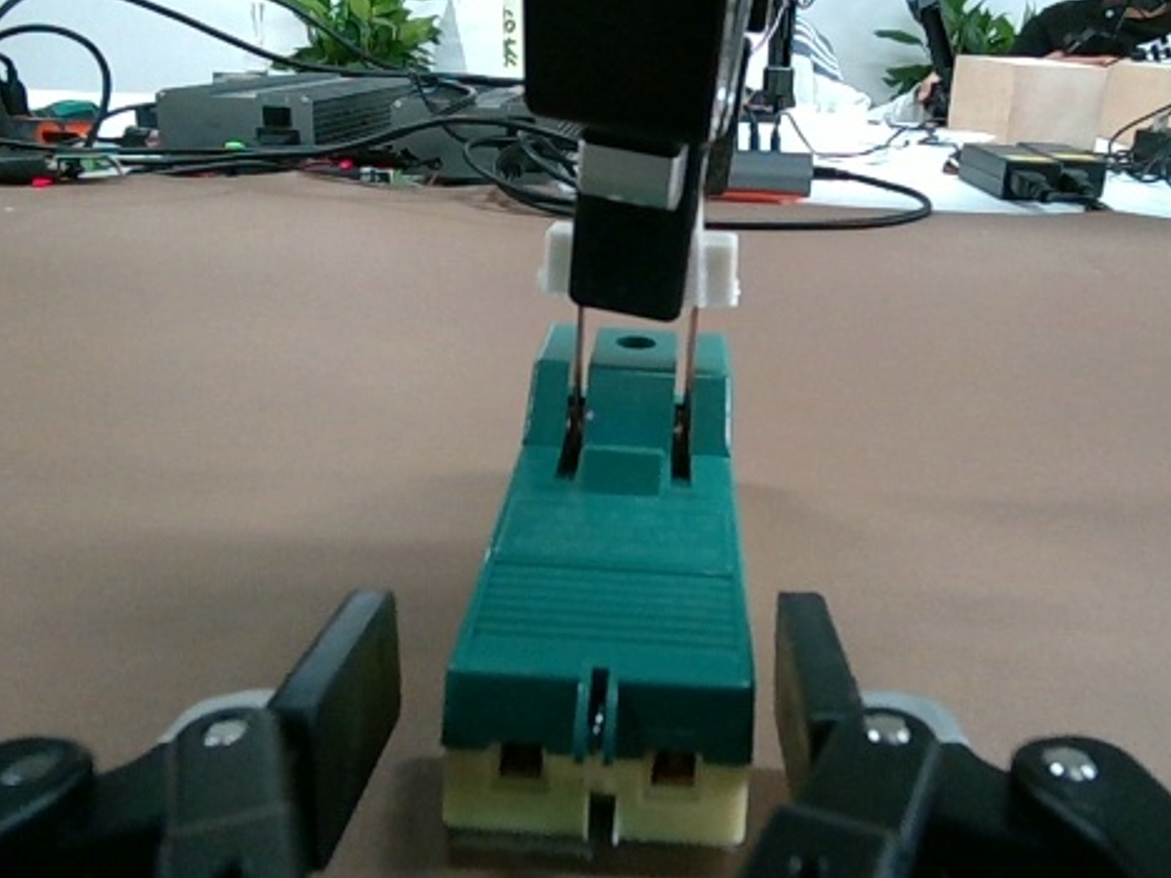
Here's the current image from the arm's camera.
Looking at the load switch at pixel (609, 546), how wide is it, in cm?
roughly 4 centimeters
Depth of the load switch at pixel (609, 546) from the viewer, in cm?
roughly 16 centimeters
